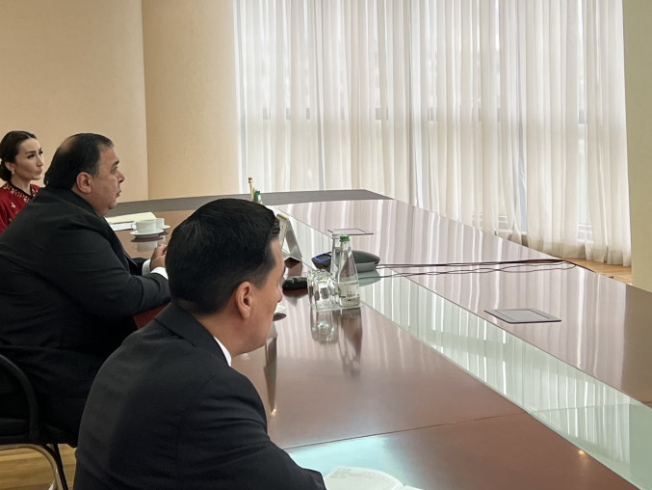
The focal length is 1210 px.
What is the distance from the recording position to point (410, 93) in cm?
973

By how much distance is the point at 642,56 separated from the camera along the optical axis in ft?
20.9

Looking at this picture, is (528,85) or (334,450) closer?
(334,450)

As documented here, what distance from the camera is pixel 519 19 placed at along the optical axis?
8843 mm

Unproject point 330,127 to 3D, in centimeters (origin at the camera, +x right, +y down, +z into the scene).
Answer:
(5, -99, 1038)

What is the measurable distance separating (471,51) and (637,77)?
2916mm

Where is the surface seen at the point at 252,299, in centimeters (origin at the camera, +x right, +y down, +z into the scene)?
(-11, 9, 195)

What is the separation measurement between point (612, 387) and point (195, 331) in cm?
107

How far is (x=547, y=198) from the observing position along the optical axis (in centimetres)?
879

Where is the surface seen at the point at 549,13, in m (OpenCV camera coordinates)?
(1.60, -1.66, 8.58)

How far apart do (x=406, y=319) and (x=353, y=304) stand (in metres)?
0.24

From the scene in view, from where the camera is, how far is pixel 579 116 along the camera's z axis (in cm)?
848

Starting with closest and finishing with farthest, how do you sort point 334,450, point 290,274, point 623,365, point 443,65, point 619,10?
point 334,450
point 623,365
point 290,274
point 619,10
point 443,65

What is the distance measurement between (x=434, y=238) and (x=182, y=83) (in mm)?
5151

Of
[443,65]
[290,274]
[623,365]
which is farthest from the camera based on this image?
[443,65]

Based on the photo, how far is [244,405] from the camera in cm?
182

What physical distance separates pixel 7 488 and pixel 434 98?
5828mm

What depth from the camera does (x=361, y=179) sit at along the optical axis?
10201 mm

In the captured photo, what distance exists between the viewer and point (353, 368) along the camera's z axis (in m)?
2.82

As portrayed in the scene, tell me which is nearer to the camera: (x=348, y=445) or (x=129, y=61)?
(x=348, y=445)

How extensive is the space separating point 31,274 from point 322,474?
1.68 meters

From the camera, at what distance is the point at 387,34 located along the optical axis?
986 centimetres

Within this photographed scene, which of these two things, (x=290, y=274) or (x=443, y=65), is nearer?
(x=290, y=274)
